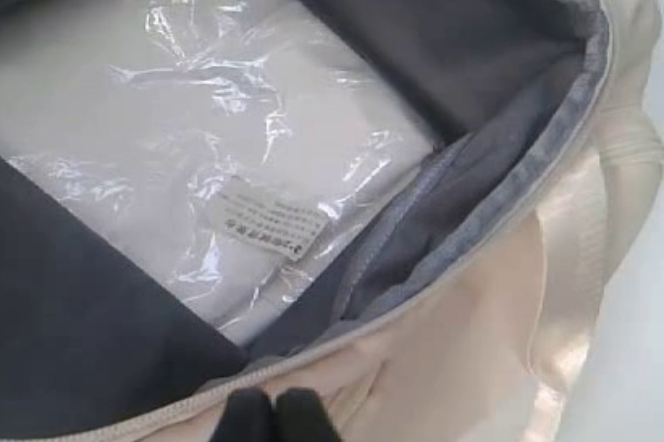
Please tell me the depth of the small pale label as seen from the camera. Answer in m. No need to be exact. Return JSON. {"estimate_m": 0.33}
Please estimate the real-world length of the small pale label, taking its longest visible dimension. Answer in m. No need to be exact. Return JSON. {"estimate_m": 0.05}
